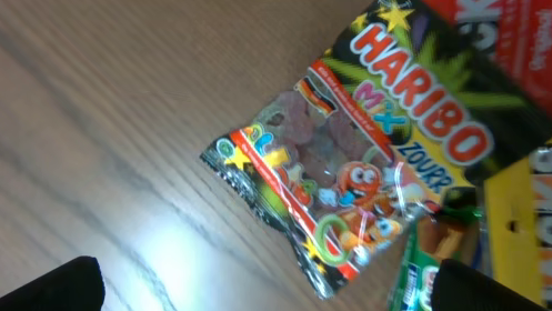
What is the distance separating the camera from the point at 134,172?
0.235 metres

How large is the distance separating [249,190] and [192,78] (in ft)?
0.270

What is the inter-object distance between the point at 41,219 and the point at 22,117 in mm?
70

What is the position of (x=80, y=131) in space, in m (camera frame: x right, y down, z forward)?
(-0.131, -0.016, 0.236)

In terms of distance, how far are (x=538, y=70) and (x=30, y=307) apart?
229mm

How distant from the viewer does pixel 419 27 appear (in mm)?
206

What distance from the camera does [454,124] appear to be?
0.197m

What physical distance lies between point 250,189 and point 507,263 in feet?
0.470

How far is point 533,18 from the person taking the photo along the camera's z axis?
188 millimetres

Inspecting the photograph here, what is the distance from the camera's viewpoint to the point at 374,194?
20.9 cm

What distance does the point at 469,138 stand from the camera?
0.195 metres

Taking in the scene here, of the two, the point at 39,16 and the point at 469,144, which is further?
the point at 39,16

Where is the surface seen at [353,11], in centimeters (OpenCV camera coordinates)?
(5.0, -9.2, 23.0)

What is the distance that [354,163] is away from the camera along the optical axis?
21.1 cm

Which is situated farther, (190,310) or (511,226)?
(190,310)

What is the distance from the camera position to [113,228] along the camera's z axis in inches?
9.28

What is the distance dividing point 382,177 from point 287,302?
10.1cm

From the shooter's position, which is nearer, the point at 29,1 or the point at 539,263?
the point at 539,263

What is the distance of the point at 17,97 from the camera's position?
0.778 ft

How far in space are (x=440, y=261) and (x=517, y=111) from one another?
3.58 inches

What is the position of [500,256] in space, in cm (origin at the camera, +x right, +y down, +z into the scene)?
(11.6, 5.2, 19.0)
